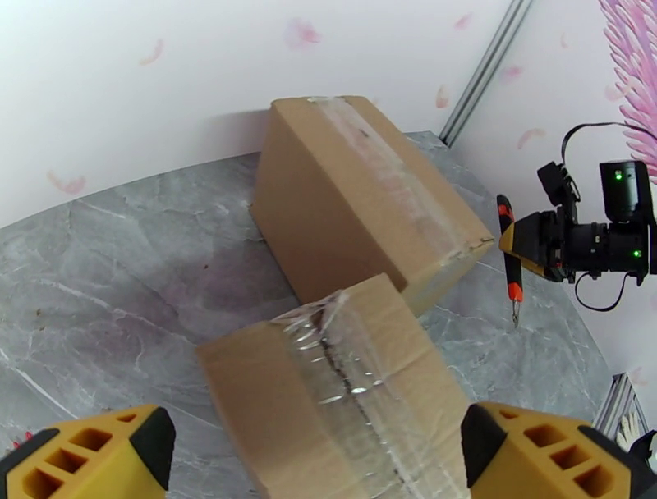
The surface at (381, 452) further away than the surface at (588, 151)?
no
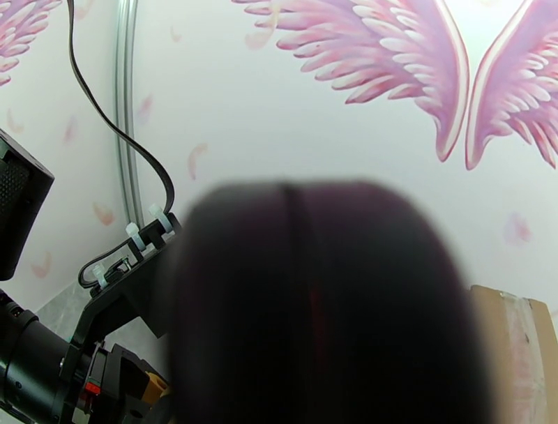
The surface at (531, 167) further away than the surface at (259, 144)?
no
